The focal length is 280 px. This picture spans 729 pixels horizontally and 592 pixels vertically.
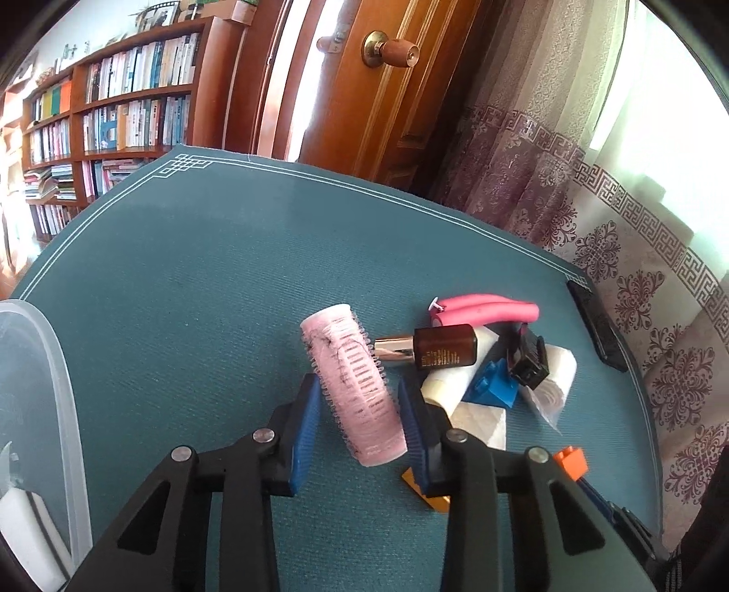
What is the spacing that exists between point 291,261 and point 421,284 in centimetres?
11.1

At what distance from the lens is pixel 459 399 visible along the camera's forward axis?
0.15 m

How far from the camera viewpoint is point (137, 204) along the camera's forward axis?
21.6 centimetres

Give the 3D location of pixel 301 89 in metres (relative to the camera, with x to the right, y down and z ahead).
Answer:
(-0.295, -1.130, 1.077)

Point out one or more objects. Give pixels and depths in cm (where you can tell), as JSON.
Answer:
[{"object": "teal table mat", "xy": [205, 283], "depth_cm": 17.6}, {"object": "brown bottle", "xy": [444, 351], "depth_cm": 14.9}, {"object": "pink hair roller", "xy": [353, 378], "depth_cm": 11.4}, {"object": "clear plastic container", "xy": [59, 364]}]

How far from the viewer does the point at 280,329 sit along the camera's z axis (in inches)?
6.66

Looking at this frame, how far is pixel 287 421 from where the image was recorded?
0.282ft

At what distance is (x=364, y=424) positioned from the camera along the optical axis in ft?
0.36

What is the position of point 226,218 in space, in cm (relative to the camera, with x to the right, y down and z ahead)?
(-12.4, -8.6, 23.1)

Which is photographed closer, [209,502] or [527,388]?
[209,502]

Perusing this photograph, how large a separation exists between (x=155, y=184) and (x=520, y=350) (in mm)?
400

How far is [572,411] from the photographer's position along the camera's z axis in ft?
0.60

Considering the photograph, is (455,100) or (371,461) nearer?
(371,461)

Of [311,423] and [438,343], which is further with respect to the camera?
[438,343]

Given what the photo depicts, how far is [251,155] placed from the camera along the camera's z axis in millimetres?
346

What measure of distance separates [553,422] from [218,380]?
221 mm

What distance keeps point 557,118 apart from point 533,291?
0.35m

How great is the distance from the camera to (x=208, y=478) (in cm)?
6.2
